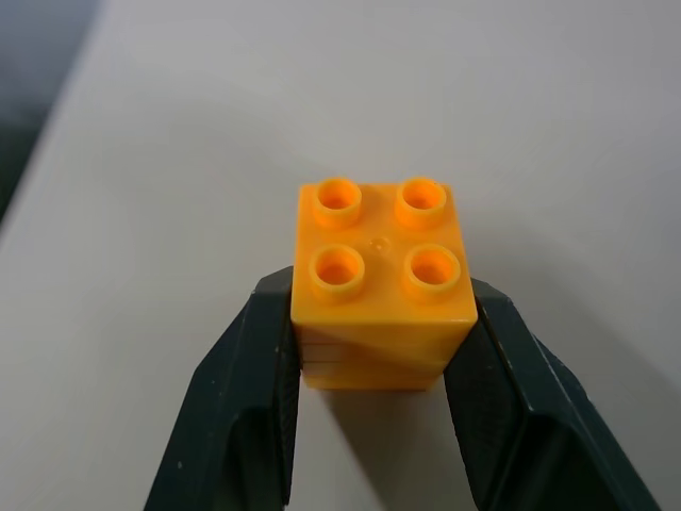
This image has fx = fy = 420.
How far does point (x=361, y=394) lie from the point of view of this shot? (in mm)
About 90 millimeters from the camera.
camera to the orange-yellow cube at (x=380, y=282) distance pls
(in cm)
Maybe 7.4 centimeters.
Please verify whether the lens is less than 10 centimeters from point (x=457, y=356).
Yep
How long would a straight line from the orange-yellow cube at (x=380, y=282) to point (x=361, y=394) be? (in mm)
30 millimeters or so.
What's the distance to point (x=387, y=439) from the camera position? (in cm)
Maybe 8.6 centimeters.
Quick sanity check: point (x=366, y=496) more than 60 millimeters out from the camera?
Yep
